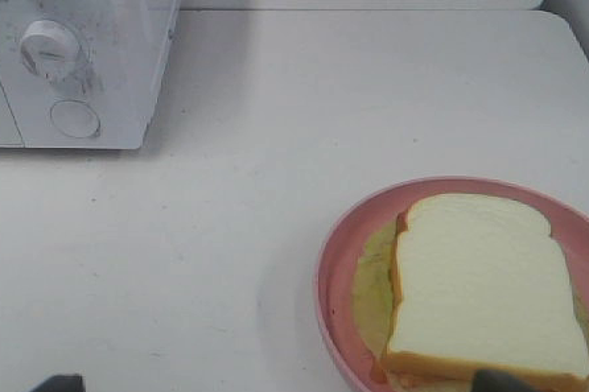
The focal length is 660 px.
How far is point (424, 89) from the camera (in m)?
0.59
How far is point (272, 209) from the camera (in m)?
0.49
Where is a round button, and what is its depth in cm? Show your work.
Position in the image: (74, 119)
Edges: (52, 119), (99, 119)
Apparent size = 99 - 52 = 47 px
Actual size ≈ 3.6 cm
Depth = focal length × actual size / apparent size = 660 × 3.6 / 47 = 50.6 cm
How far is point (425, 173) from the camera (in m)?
0.51
